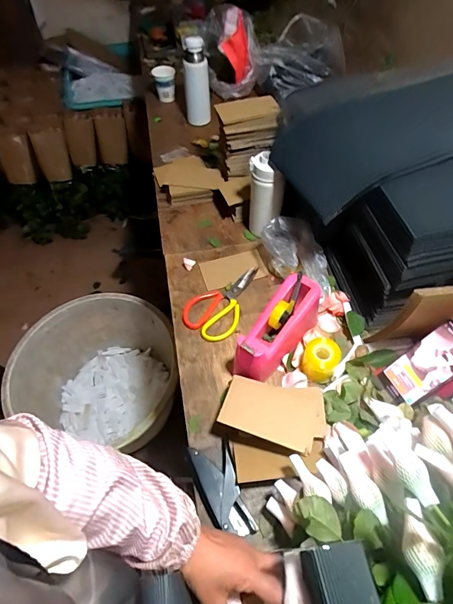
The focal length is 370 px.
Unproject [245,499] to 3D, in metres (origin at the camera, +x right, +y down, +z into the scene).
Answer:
(0.029, 0.302, 0.561)

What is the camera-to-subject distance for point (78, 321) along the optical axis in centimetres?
132.3

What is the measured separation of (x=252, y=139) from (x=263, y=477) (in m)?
0.696

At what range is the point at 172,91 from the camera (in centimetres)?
122.9

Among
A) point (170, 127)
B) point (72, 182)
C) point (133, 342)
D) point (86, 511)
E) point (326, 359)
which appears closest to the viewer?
point (86, 511)

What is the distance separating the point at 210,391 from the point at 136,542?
283 millimetres

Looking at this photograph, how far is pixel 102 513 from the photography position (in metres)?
0.391

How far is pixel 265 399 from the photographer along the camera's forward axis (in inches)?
23.10

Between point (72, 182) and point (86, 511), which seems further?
point (72, 182)

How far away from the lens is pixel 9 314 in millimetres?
1864

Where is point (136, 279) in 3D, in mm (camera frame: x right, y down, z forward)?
(-441, -109, 1803)

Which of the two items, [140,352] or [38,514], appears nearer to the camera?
[38,514]

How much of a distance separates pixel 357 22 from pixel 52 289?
174.1 centimetres

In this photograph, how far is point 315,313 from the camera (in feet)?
2.266

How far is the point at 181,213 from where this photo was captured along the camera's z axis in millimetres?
906

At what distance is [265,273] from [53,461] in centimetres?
54.7

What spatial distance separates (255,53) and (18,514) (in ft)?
4.353

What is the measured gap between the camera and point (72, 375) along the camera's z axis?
141.6 cm

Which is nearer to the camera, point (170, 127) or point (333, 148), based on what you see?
point (333, 148)

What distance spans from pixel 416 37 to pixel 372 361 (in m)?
1.554

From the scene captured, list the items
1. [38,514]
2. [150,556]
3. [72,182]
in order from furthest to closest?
[72,182] → [150,556] → [38,514]

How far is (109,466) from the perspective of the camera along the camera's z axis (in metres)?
0.398

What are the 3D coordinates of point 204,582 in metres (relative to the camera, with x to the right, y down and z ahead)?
(-0.025, 0.319, 0.417)
